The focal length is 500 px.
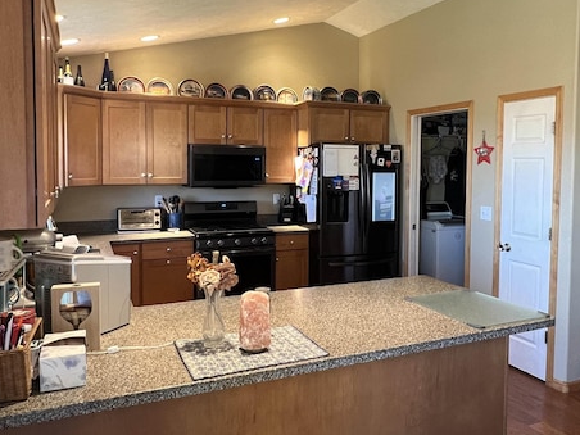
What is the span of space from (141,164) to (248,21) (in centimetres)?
172

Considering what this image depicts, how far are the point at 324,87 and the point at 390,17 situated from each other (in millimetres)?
1078

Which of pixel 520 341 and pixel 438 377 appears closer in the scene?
pixel 438 377

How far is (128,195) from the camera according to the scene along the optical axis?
5050 millimetres

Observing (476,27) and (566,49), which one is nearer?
(566,49)

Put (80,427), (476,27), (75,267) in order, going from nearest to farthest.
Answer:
1. (80,427)
2. (75,267)
3. (476,27)

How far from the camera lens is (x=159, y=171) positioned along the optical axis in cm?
484

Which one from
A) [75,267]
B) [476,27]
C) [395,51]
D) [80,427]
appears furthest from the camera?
[395,51]

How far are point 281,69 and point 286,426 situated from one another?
437 cm

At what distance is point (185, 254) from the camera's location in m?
4.65

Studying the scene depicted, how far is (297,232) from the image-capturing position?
5.02 m

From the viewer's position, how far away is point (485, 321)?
2112 mm

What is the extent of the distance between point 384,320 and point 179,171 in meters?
3.27

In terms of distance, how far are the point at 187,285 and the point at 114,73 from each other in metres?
2.19

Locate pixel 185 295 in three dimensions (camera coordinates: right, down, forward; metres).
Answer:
(-0.96, 0.72, 4.66)

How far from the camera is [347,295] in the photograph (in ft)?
8.30

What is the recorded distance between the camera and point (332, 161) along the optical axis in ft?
16.4

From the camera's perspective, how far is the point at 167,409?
1.71 meters

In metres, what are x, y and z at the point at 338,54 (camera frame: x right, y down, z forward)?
(0.57, -1.93, 5.74)

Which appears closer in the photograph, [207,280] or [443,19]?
[207,280]

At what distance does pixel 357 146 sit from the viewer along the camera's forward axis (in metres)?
5.05

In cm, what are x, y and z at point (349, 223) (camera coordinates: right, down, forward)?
(62, 6, 509)

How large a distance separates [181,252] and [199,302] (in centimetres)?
228
